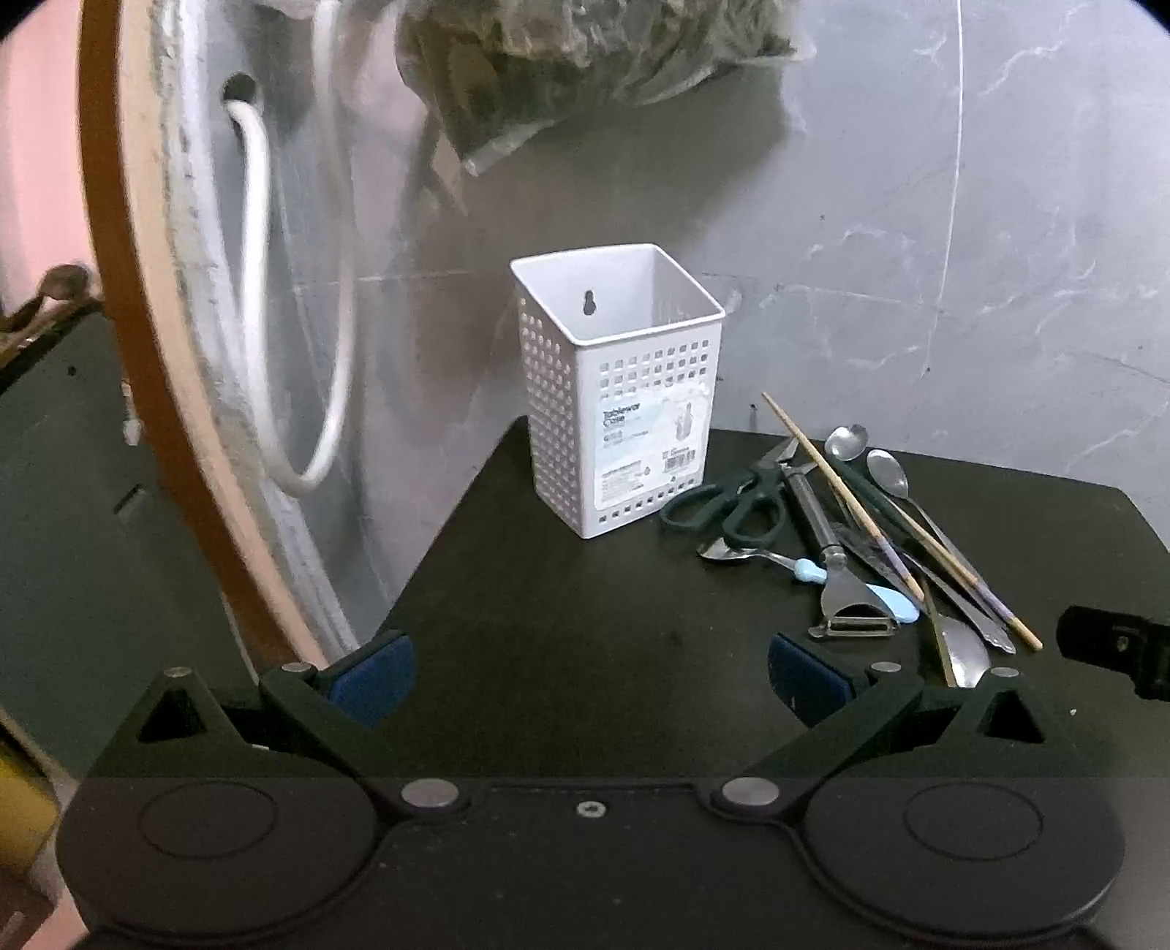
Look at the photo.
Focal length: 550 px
Q1. Looking at the picture, what's the actual width of the white perforated utensil holder at (591, 370)? Use a full sentence.
A1. The white perforated utensil holder at (591, 370) has a width of 12.1 centimetres.

Q2. What length does the white perforated utensil holder at (591, 370) have? Use a full sentence.
A2. The length of the white perforated utensil holder at (591, 370) is about 18.8 centimetres.

Q3. Which is closer: the white hose at (257, 180), the spoon at (847, 443)? Use a full sentence.
A3. Out of the white hose at (257, 180) and the spoon at (847, 443), closest to the camera is the white hose.

